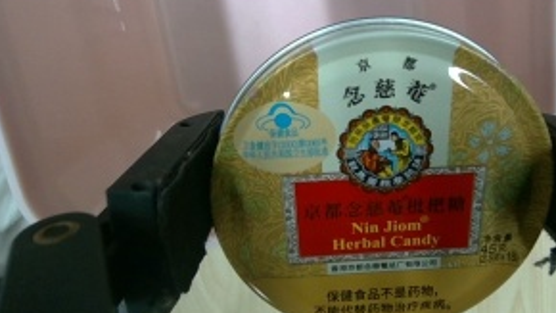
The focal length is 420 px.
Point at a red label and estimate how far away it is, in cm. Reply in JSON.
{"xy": [413, 219], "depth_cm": 7.6}
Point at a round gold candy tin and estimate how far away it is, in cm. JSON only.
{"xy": [380, 192], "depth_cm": 7.4}
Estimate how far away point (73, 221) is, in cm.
6.5
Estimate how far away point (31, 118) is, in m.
0.23
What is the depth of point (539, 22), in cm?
24.1
